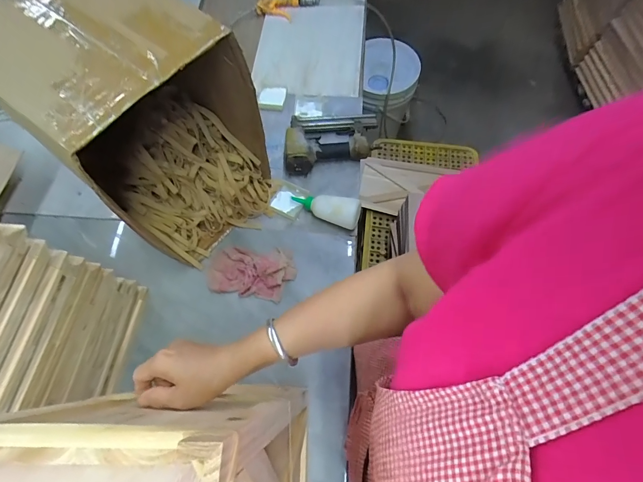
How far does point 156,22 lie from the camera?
1.391ft

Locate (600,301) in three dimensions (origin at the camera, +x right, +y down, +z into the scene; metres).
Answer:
(0.132, 0.028, 0.160)

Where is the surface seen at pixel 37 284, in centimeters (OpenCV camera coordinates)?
(-37.3, 5.7, 44.7)

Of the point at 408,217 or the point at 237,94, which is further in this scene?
the point at 408,217

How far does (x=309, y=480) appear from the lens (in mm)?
557

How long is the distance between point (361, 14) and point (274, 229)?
0.737m

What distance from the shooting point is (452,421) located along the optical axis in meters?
0.197

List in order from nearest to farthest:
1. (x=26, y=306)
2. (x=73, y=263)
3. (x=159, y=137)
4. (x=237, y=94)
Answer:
(x=26, y=306) → (x=73, y=263) → (x=237, y=94) → (x=159, y=137)

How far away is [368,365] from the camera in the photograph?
21.37 inches

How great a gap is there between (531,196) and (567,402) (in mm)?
107

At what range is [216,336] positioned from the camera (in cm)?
65.1

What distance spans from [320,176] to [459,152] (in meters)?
0.739

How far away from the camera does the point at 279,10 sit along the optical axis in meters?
1.029

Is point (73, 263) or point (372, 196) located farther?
point (372, 196)

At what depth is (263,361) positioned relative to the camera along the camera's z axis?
38.4 cm

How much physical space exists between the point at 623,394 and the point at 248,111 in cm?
59.5

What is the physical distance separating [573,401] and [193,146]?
0.653 m

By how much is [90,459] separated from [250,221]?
0.566 m

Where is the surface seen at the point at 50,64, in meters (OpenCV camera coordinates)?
(-0.322, -0.210, 0.404)

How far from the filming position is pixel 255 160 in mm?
711

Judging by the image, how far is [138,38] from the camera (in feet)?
1.377

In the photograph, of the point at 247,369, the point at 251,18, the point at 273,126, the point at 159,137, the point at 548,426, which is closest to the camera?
the point at 548,426
